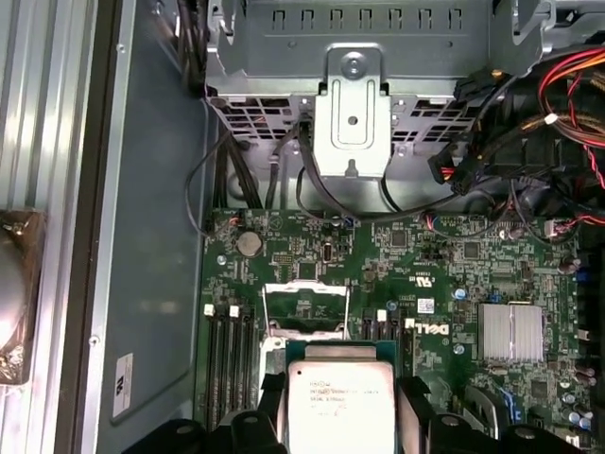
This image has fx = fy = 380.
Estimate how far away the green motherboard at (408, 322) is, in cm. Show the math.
True span ≈ 30.0 cm
Endpoints: (200, 318), (576, 326)
Apparent span = sqrt((576 - 200)^2 + (326 - 318)^2) = 376 px
Depth = focal length * true span / apparent span = 380 * 30.0 / 376 = 30.3 cm
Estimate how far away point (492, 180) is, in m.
0.28
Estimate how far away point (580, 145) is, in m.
0.23
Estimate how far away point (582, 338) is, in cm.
28.7
